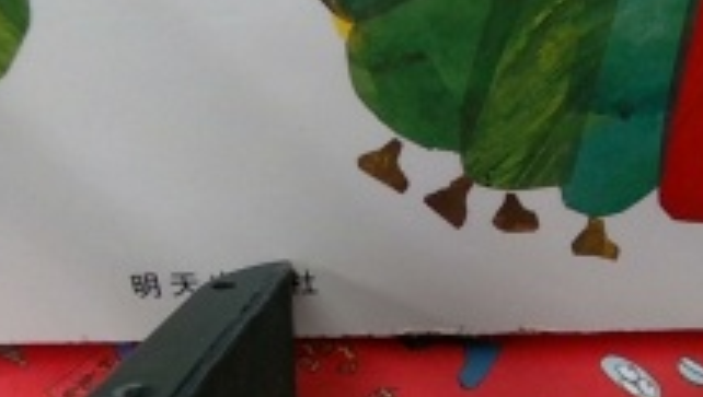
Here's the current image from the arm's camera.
Prompt: How far is the point at 362,218 from me, looking through this camera? In cm, please.
Response: 9.0cm

Prompt: quick q: the point at 346,123 under 15cm from the cam?
Response: yes

Prompt: the point at 698,24 further than 10cm from cam
Response: no

Prompt: Range to the point at 619,287? In cm, please.
Response: 8.9cm

Prompt: So how far away from us is the point at 366,126 in this picture? In cm, please.
Response: 8.5cm

Prompt: Please report the distance between the lens and the point at 688,77. In cm, please.
Response: 7.8cm

Prompt: Now find how far the point at 619,287 is from the point at 346,123. In cm, please.
Response: 4.1cm

Prompt: Estimate the true distance between the point at 362,218 and the point at 688,77. In cm, please.
Response: 4.2cm

